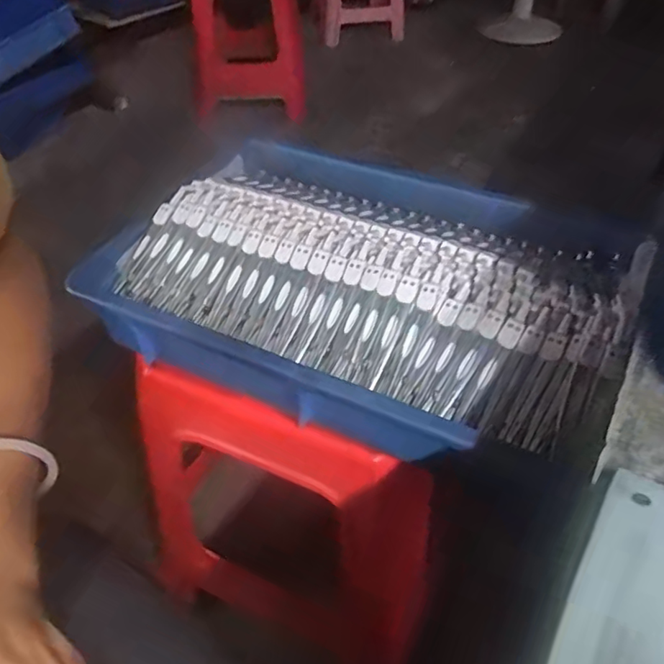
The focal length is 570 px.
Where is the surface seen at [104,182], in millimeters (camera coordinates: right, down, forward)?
(-755, -495, 1866)

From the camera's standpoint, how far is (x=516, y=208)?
543mm

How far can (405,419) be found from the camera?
0.366 meters

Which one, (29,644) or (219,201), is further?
(219,201)

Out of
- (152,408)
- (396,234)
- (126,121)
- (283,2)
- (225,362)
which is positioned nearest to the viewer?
(225,362)

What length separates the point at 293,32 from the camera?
1.745 metres

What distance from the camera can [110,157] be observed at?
1.855 m

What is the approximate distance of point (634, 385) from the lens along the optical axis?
0.865 ft

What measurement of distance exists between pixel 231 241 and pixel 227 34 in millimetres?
1433

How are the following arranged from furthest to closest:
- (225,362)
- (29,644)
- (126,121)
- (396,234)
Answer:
(126,121) → (396,234) → (225,362) → (29,644)

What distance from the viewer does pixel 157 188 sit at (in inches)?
73.82

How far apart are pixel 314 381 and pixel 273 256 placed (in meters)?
0.138

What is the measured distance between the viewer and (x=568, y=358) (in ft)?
1.328

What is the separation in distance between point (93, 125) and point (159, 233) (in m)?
1.612

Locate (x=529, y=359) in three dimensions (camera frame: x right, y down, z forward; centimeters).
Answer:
(14.4, 2.0, 41.5)

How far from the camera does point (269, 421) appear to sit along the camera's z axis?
460 mm

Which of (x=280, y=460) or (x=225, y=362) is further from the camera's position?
(x=280, y=460)

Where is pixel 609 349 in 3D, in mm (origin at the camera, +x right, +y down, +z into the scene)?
(191, 12, 393)

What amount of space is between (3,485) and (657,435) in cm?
29.5

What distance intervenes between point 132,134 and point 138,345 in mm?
1582

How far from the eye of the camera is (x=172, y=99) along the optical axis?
180.7 centimetres

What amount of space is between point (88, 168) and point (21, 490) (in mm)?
1832

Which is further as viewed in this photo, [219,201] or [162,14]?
[162,14]
